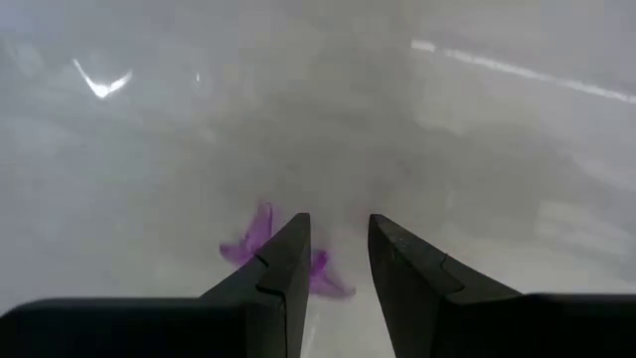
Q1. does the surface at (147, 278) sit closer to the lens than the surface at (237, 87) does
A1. No.

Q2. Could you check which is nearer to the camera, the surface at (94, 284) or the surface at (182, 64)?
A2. The surface at (182, 64).

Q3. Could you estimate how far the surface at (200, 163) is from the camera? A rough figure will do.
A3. Approximately 114 mm.

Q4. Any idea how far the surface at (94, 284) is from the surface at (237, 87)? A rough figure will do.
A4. Approximately 106 mm.

